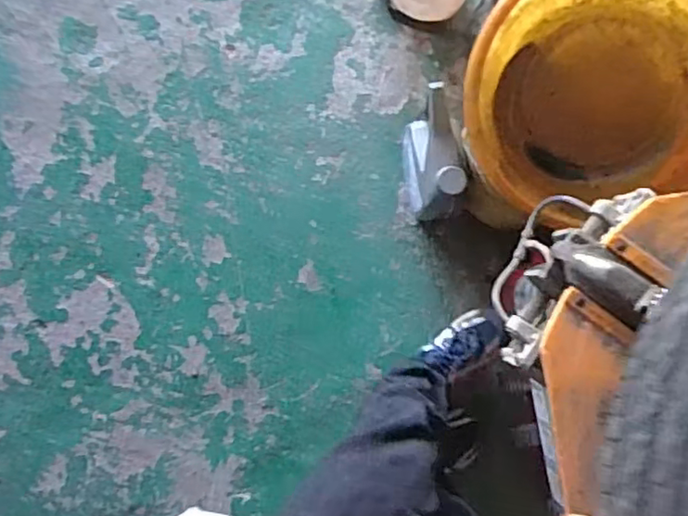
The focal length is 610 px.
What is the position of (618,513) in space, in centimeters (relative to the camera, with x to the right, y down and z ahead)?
(19.3, 18.0, 43.2)

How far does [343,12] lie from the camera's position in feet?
4.481

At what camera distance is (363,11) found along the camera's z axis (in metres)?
1.363

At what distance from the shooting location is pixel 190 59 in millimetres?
1374

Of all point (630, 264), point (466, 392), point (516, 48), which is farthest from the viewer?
point (466, 392)

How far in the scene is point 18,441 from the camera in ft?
4.499

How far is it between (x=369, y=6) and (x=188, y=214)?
609 millimetres

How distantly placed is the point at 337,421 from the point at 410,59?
31.82 inches

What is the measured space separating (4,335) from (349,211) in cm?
82.7

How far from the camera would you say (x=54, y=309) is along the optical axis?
4.494 ft

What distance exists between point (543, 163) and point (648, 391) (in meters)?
0.667

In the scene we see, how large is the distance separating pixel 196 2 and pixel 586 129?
89.5 cm

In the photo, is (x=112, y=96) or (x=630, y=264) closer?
(x=630, y=264)

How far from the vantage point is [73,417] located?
136.0 centimetres

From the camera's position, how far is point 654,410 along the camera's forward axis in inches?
16.30

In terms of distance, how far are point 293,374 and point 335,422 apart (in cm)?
13.8

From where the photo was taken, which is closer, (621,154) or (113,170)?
(621,154)

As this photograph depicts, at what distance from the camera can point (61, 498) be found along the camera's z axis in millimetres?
1375

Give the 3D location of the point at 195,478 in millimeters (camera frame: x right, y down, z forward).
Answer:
(-329, 486, 1347)

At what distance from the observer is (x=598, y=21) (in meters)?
0.958

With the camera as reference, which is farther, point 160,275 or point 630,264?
point 160,275

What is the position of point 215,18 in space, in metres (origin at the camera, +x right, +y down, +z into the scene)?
(-0.290, -0.537, 1.383)

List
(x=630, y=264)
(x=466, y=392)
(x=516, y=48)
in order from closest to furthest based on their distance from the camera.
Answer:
(x=630, y=264) → (x=516, y=48) → (x=466, y=392)
